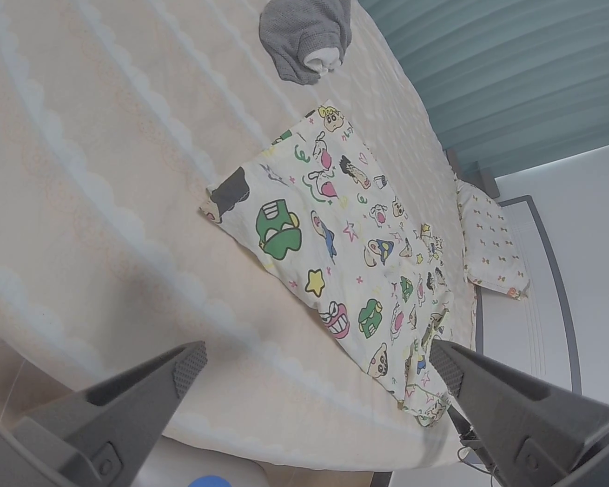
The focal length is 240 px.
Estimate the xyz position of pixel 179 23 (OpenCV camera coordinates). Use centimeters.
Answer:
(-13.2, -22.0, 17.2)

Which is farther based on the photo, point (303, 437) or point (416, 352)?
point (416, 352)

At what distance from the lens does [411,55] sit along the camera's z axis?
44.41 inches

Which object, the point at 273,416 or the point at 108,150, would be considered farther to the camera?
the point at 273,416

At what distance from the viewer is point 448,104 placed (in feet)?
4.190

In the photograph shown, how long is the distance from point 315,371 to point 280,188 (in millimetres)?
175

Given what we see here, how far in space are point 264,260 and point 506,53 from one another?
69.34 inches

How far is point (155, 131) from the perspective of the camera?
0.501ft

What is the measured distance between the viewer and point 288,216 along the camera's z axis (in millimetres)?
191

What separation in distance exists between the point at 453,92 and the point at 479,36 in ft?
1.287

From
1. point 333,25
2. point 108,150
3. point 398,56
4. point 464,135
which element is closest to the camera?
point 108,150

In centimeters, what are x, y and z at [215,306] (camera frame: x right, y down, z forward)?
(-6.4, 4.6, 16.8)

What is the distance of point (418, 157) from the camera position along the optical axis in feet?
2.292

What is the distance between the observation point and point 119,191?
131 mm

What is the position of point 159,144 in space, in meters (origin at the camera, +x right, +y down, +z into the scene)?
(-0.108, -0.071, 0.154)

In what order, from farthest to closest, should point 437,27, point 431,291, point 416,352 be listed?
point 437,27 → point 431,291 → point 416,352

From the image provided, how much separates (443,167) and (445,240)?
54.1 centimetres

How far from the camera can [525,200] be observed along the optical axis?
3.949ft

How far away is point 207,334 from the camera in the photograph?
0.524ft

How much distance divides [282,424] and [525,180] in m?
2.038

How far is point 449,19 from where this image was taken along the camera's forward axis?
2.848 ft

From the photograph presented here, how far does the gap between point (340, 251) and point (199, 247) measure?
0.148 m

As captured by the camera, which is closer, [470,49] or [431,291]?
[431,291]
